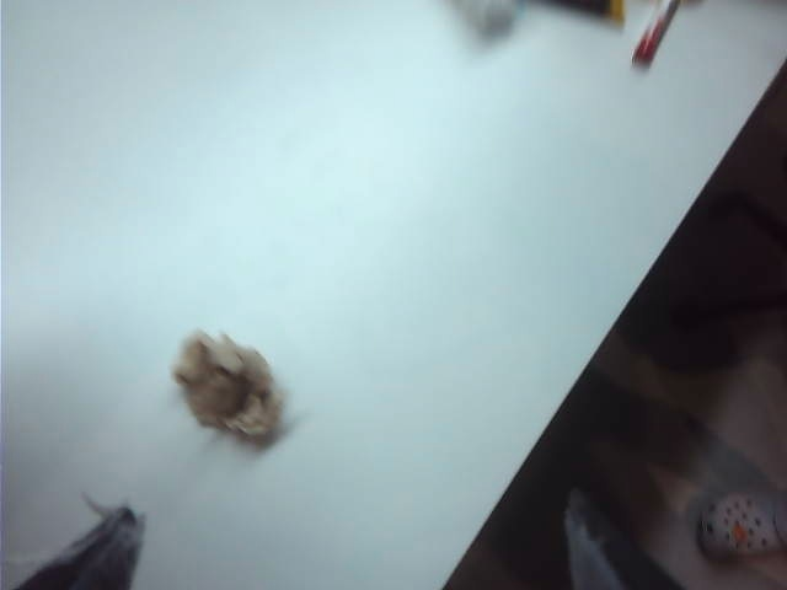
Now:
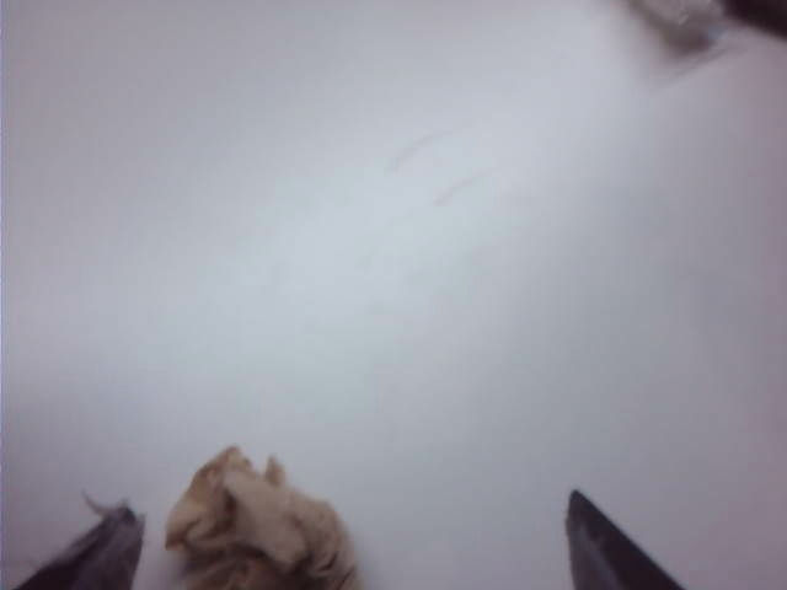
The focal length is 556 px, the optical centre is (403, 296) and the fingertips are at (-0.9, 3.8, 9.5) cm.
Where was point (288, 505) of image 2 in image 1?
[232, 347]
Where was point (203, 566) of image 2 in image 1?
[193, 386]
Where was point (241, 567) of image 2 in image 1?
[213, 379]
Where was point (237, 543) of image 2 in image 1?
[209, 366]
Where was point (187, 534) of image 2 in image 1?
[182, 372]
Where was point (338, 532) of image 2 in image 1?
[260, 360]
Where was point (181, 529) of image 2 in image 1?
[178, 369]
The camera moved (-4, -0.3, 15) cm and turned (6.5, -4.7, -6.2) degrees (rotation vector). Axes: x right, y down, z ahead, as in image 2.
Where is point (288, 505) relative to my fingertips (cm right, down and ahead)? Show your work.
In image 1: (232, 347)
Lens distortion: small
With the camera's turn undone = (232, 347) rotated by (-6.5, 4.7, 6.2) degrees = (271, 393)
Parallax in y = 393 - 505 = -112 px
Pixels from centre = 393 - 296 = 97 px
Depth = (focal length * move down - pixels from centre * move ahead) / parallax = (556 * (-0.3) - 97 * 15) / (-112) = (-166.8 - 1455) / (-112) = -1621.8 / (-112) = 14.5 cm
Right of the camera = (x - centre x) * depth / focal length = (288 - 403) * 14.5 / 556 = -3.0 cm
Down from the camera = (y - centre y) * depth / focal length = (505 - 296) * 14.5 / 556 = 5.5 cm
Offset = (right, down, depth) - fingertips = (-3.0, 5.5, 14.5) - (-0.9, 3.8, 9.5) = (-2.1, 1.7, 5.0) cm
If I closed now, would that point be between the fingertips? no
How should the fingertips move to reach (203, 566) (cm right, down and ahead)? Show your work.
In image 1: (193, 386)
Lens distortion: small
With the camera's turn undone = (193, 386) rotated by (-6.5, 4.7, 6.2) degrees = (228, 428)
Parallax in y = 428 - 566 = -138 px
Pixels from centre = 428 - 296 = 132 px
Depth = (focal length * move down - pixels from centre * move ahead) / parallax = (556 * (-0.3) - 132 * 15) / (-138) = (-166.8 - 1980) / (-138) = -2146.8 / (-138) = 15.6 cm
Right of the camera = (x - centre x) * depth / focal length = (203 - 403) * 15.6 / 556 = -5.6 cm
Down from the camera = (y - centre y) * depth / focal length = (566 - 296) * 15.6 / 556 = 7.6 cm
Offset = (right, down, depth) - fingertips = (-5.6, 7.6, 15.6) - (-0.9, 3.8, 9.5) = (-4.7, 3.8, 6.1) cm
If I closed now, would that point be between the fingertips? no
